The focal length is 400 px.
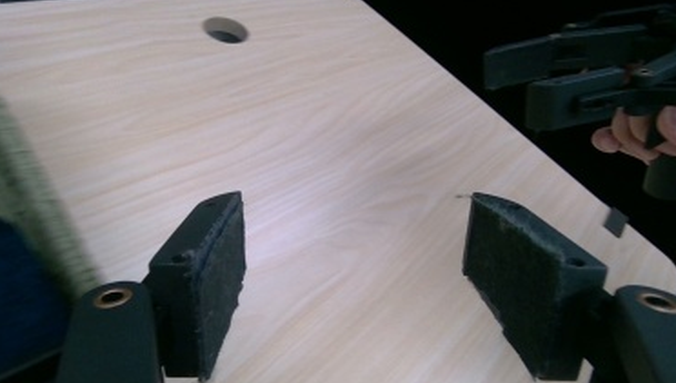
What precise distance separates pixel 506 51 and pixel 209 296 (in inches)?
9.44

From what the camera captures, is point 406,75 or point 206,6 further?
point 406,75

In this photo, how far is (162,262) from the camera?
0.068 metres

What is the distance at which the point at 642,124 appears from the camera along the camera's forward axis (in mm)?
255

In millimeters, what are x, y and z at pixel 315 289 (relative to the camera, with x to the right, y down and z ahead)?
(-17, 70, 280)

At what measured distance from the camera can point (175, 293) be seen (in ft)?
0.221

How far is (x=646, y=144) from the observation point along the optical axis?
0.851 feet

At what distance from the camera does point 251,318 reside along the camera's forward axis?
0.826ft

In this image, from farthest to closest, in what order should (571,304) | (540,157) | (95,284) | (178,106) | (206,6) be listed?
(540,157), (206,6), (178,106), (95,284), (571,304)

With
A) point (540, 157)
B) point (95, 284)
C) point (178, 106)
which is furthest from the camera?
point (540, 157)

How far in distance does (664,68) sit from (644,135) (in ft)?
0.283

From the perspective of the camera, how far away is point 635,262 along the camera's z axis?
1.418 feet

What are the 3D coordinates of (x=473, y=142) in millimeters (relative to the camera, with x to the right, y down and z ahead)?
(156, -57, 465)

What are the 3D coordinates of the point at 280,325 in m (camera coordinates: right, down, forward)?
(-0.038, 0.088, 0.256)

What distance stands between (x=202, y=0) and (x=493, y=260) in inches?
18.66

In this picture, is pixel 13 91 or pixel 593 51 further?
pixel 13 91

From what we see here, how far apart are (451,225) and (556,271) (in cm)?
30.4

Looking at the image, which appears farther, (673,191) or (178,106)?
(178,106)

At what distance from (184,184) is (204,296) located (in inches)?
9.59

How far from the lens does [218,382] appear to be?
223mm

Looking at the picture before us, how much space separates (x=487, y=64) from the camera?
250 mm

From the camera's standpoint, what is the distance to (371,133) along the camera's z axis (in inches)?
16.15
